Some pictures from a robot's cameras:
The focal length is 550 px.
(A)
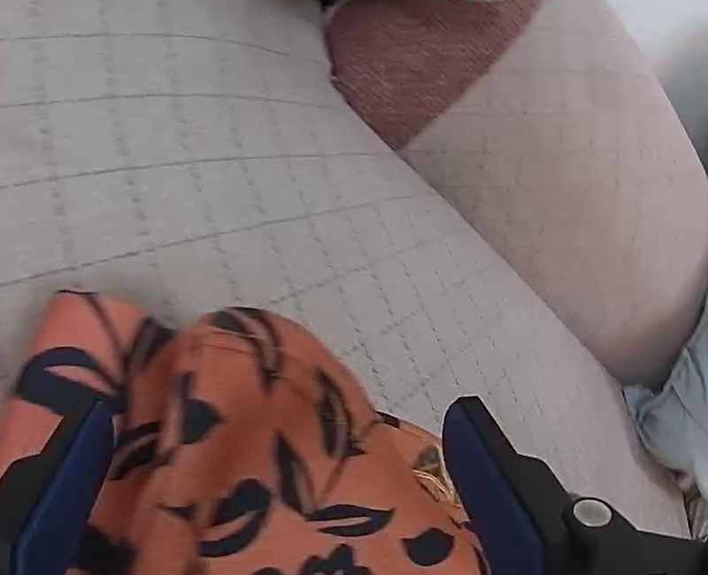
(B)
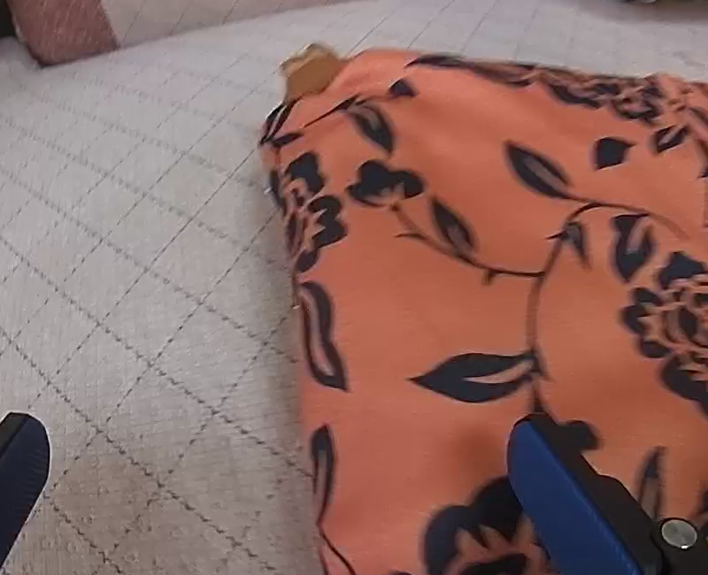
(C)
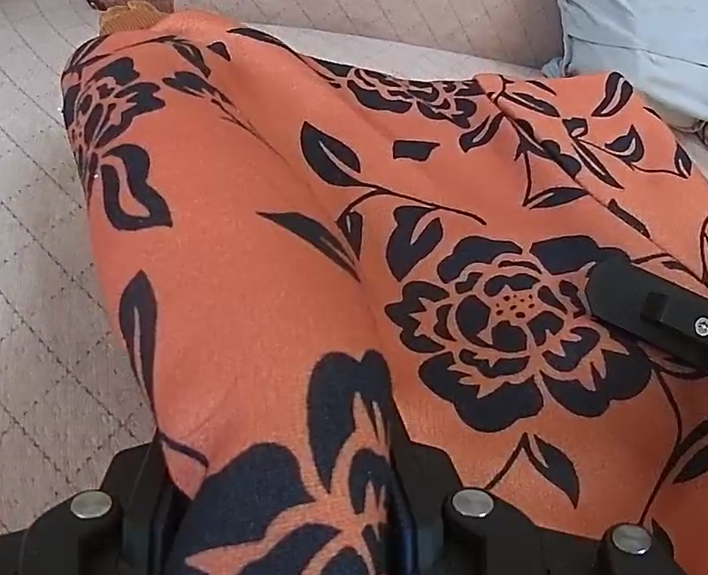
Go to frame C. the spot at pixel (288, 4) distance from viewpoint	0.475 metres
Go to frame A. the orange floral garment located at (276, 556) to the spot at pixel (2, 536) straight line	0.096 metres
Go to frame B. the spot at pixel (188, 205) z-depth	0.272 metres
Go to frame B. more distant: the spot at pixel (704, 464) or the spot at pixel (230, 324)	The spot at pixel (230, 324)
